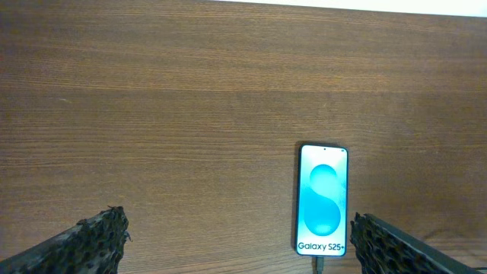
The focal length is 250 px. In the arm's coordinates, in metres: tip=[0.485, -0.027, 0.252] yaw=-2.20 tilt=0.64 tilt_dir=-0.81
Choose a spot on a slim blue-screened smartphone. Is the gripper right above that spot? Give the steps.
Slim blue-screened smartphone: at (323, 159)
Going straight down, the gripper lands at: (218, 192)
Offset right in the picture: about 0.156 m
Offset up in the picture: about 0.048 m
Picture right, in the arm's axes = (cos(yaw), sin(yaw)) = (cos(-2.20), sin(-2.20)) = (-0.589, -0.808)
Picture up, in the arm's axes = (-sin(yaw), cos(yaw)) = (0.808, -0.589)
Move = offset right * picture right + offset up * picture up = 0.156 * (-0.589, -0.808) + 0.048 * (0.808, -0.589) = (-0.053, -0.154) m
Goal = tip + move = (0.485, -0.027) + (-0.053, -0.154) = (0.432, -0.181) m
Distance to move = sqrt((-0.053)^2 + (-0.154)^2) = 0.163 m
Lined up (within 0.02 m)? 0.163 >= 0.02, so no
